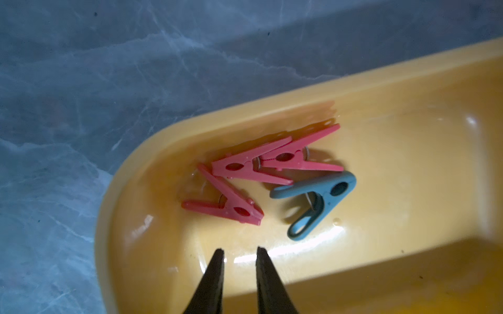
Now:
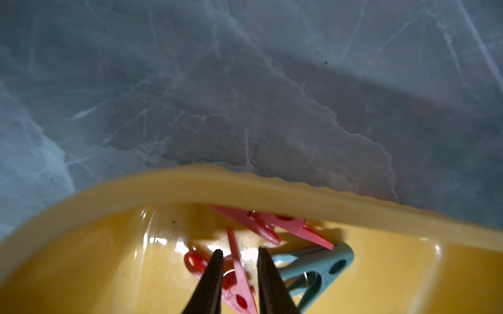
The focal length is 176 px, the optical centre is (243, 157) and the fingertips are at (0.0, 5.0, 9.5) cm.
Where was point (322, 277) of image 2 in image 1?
[324, 198]
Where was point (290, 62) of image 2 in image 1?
[239, 47]
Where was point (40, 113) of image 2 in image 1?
[93, 155]
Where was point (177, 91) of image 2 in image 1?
[168, 105]
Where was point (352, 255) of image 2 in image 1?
[354, 178]
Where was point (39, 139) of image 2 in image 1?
[96, 172]
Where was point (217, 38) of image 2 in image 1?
[182, 56]
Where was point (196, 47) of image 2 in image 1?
[171, 69]
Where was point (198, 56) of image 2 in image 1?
[174, 75]
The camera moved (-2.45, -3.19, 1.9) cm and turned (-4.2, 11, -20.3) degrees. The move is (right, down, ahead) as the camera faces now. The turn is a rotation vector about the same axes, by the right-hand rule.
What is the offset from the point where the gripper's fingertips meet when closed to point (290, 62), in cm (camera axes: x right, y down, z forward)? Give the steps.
Same point in image 1: (239, 47)
Lens distortion: small
With the camera's turn undone = (239, 47) rotated by (4.2, -11, 20.3) degrees = (248, 28)
Shift in x = 248 - 290 = -42 px
Pixels from centre = 248 - 243 = 5 px
Depth = (focal length * move right - pixels from centre * move ahead) / shift = (176 * (-2.45) - 5 * 1.9) / (-42) = (-431.2 - 9.5) / (-42) = -440.7 / (-42) = 10.5 cm
Right of the camera: about 2.8 cm
Down from the camera: about -5.3 cm
Offset = (right, down, depth) - fingertips = (2.8, -5.3, 10.5) - (0.0, 5.0, 9.5) = (2.8, -10.3, 1.0) cm
Would the fingertips close on that exact spot? no
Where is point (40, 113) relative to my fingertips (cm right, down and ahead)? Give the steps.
Same point in image 1: (93, 155)
Lens distortion: small
With the camera's turn undone = (93, 155) rotated by (4.2, -11, 20.3) degrees = (35, 69)
Shift in y = 69 - 113 = -44 px
Pixels from centre = 69 - 157 = -88 px
Depth = (focal length * move down - pixels from centre * move ahead) / shift = (176 * (-3.19) - (-88) * 1.9) / (-44) = (-561.44 - (-167.2)) / (-44) = -394.24 / (-44) = 9.0 cm
Right of the camera = (x - centre x) * depth / focal length = (40 - 243) * 9.0 / 176 = -10.4 cm
Down from the camera = (y - centre y) * depth / focal length = (113 - 157) * 9.0 / 176 = -2.2 cm
Offset = (right, down, depth) - fingertips = (-10.4, -2.2, 9.0) - (0.0, 5.0, 9.5) = (-10.4, -7.2, -0.5) cm
Would the fingertips close on that exact spot? no
